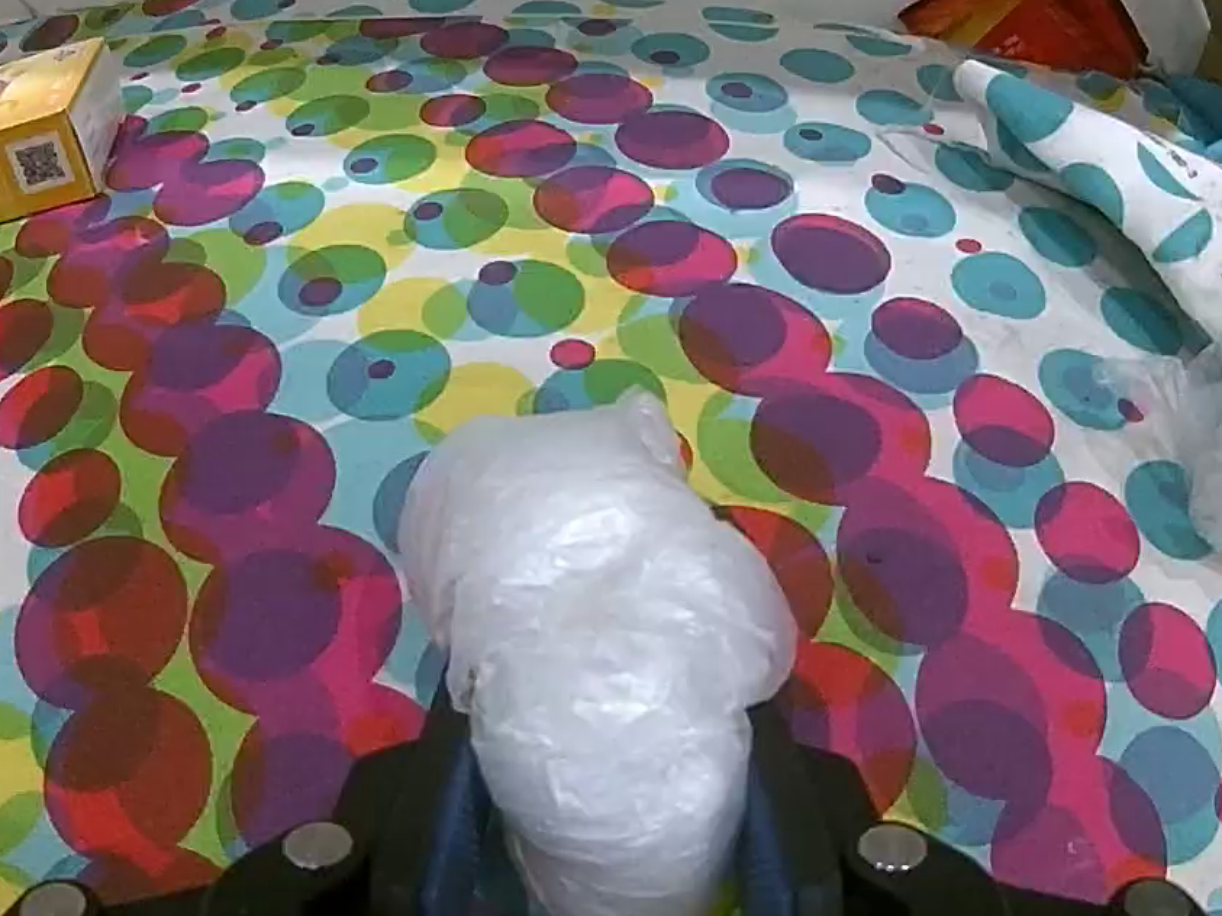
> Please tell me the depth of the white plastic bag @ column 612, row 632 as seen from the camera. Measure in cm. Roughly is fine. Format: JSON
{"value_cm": 9}
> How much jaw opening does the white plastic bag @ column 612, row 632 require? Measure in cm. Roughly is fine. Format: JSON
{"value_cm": 4}
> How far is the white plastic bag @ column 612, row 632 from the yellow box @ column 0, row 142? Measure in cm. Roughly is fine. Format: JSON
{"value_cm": 21}
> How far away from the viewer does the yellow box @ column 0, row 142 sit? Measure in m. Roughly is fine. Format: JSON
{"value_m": 0.19}
